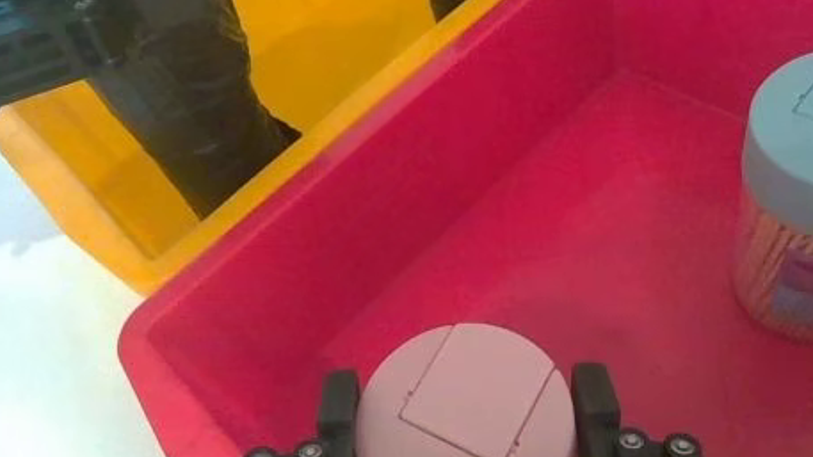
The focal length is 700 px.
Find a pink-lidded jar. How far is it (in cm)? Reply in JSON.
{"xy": [463, 443], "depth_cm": 15.1}
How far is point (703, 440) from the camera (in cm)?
21.7
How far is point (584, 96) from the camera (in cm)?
30.7
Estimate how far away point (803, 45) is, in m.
0.235
